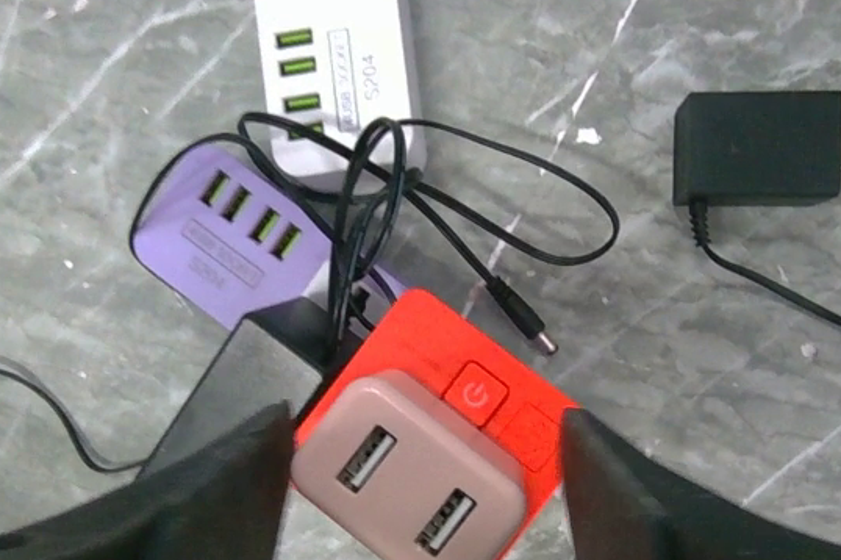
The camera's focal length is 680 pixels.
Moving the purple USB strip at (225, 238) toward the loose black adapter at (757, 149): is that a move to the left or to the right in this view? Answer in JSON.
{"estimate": "right"}
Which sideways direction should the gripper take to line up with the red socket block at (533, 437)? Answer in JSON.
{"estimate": "right"}
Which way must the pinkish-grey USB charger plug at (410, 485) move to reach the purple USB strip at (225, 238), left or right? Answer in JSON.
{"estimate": "left"}
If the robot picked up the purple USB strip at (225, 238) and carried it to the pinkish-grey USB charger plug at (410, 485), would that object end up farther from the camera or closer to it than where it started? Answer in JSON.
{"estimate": "closer"}
